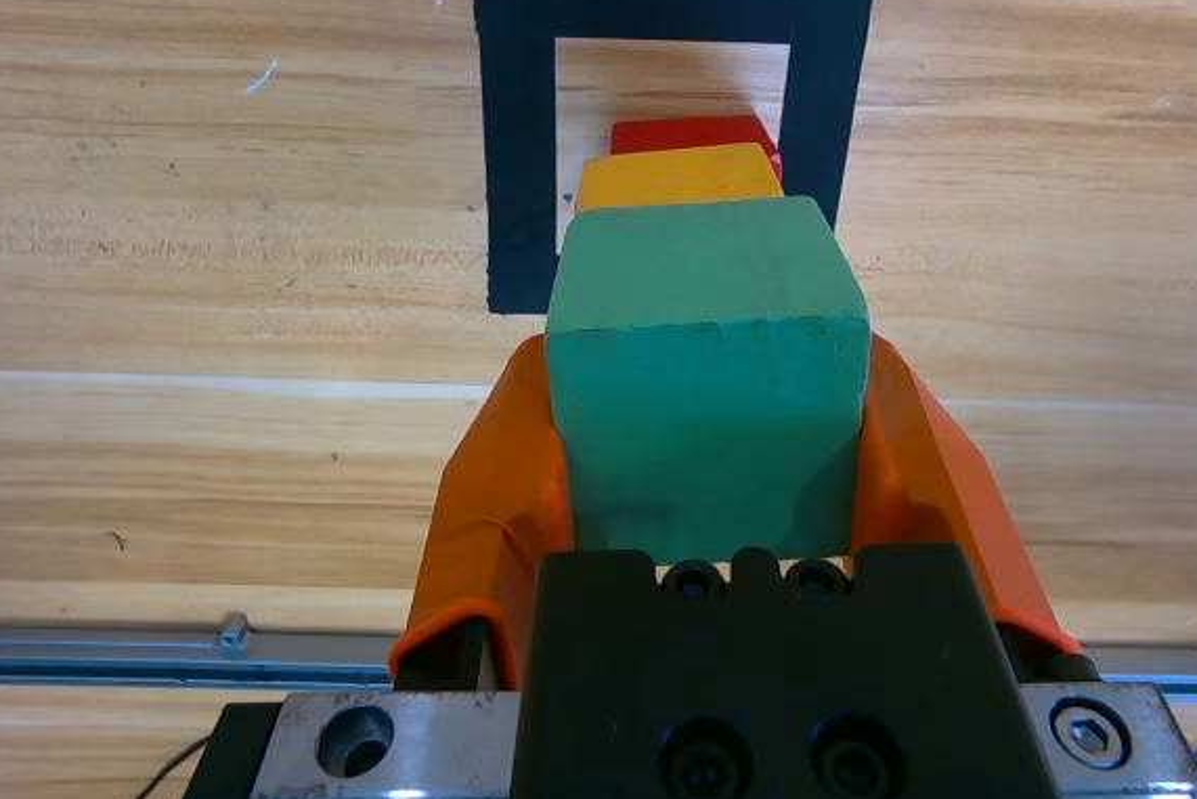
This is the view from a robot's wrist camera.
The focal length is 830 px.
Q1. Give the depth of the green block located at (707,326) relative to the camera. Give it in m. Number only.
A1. 0.106

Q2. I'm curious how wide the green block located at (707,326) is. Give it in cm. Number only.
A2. 4.2

